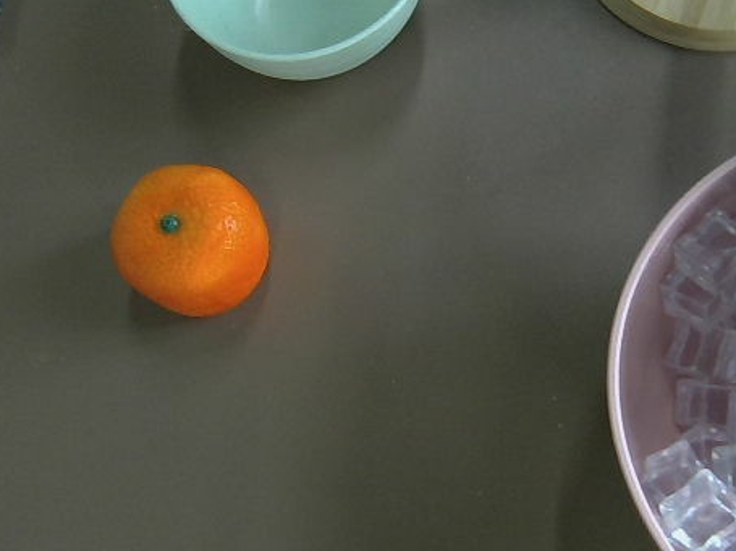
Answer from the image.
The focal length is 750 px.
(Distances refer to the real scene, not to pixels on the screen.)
What is the Euclidean distance between pixel (x=699, y=432) and pixel (x=376, y=396)? Reply in plain English.
Answer:
Around 5.8 inches.
depth from camera for pixel (x=75, y=445)
Reply in plain English.
Answer:
About 15.1 inches from the camera.
camera to pixel (x=70, y=55) longer than camera to pixel (x=67, y=506)? True or false?
Answer:
True.
Can you see whether pixel (x=253, y=5) or pixel (x=376, y=396) is farther from the camera? Reply in plain English.
Answer:
Pixel (x=253, y=5) sits farther back.
I need the actual distance from pixel (x=253, y=5) to pixel (x=516, y=78), not the on-screen one. Reply in plain English.
Answer:
Around 6.0 inches.
Of the two, pixel (x=516, y=78) and pixel (x=699, y=432), which one is farther back? Reply in plain English.
Answer:
Pixel (x=516, y=78) lies farther out.
